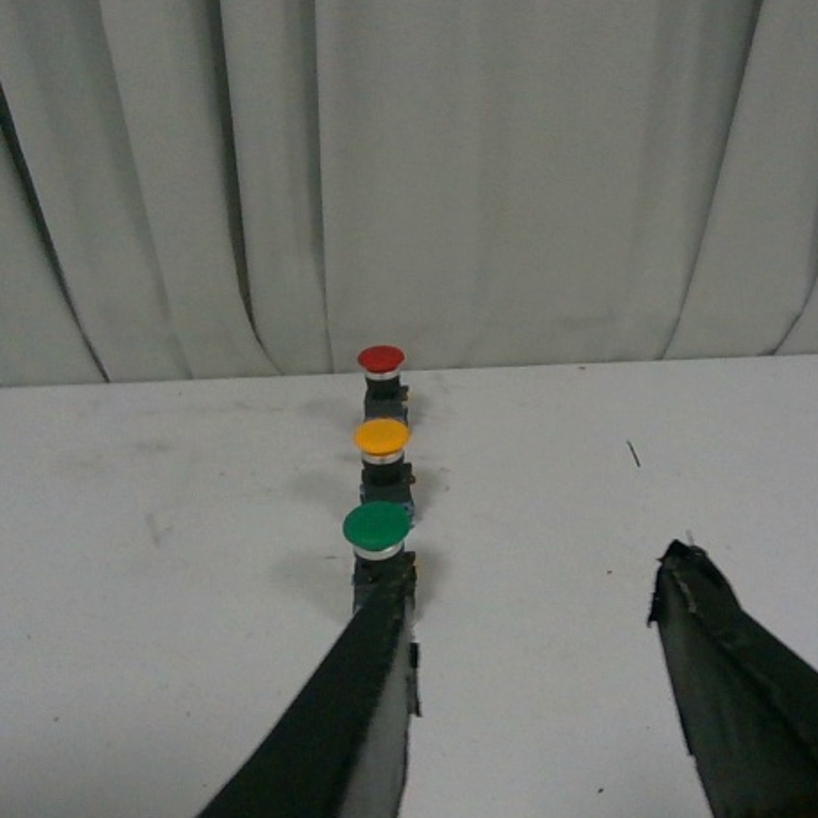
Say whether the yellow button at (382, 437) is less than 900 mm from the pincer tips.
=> Yes.
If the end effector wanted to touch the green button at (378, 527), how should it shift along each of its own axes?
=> 46 mm left, 187 mm down and 241 mm forward.
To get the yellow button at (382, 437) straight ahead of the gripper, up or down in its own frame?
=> Down.
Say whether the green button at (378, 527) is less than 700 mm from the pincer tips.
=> Yes.
